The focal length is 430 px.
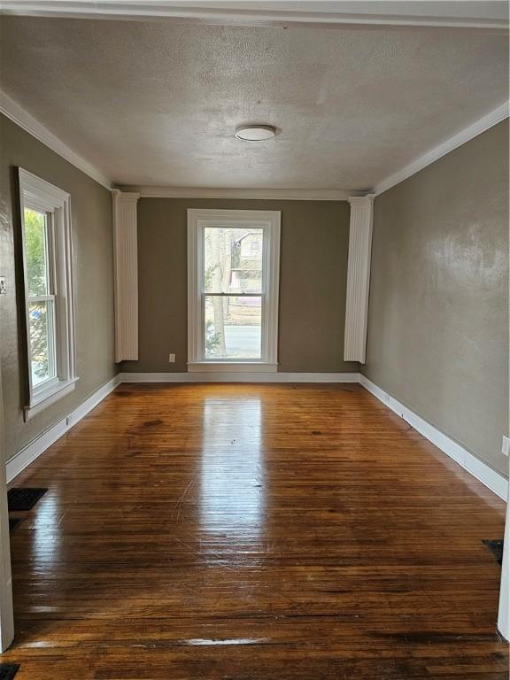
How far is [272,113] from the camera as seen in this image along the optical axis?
3025 mm

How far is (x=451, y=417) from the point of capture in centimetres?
354

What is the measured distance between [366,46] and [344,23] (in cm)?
84

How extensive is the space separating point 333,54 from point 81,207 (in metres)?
3.01

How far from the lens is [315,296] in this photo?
589 cm

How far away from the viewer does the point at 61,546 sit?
2252 millimetres

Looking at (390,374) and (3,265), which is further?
(390,374)

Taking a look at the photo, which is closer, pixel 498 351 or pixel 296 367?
pixel 498 351

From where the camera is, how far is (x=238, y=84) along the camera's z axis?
2574 millimetres

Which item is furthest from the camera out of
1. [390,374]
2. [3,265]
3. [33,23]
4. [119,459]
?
[390,374]

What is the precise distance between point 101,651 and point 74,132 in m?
3.45

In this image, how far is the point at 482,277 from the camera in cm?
311

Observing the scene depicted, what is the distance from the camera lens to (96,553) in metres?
2.19

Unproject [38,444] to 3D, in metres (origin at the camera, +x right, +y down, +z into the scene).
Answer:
(-1.70, 0.83, 3.42)

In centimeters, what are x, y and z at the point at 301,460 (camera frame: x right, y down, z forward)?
(36, 94, 339)

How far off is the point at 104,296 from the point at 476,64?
4.23 m

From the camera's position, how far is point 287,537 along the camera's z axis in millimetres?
2369

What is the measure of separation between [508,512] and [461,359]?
6.20 feet

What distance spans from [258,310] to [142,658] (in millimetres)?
4639

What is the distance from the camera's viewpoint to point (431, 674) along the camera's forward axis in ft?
5.06

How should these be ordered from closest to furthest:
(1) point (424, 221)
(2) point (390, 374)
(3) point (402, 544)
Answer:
(3) point (402, 544), (1) point (424, 221), (2) point (390, 374)

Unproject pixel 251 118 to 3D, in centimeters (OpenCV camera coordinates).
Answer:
(-2, -160, 312)

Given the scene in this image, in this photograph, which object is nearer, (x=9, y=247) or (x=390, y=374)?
(x=9, y=247)
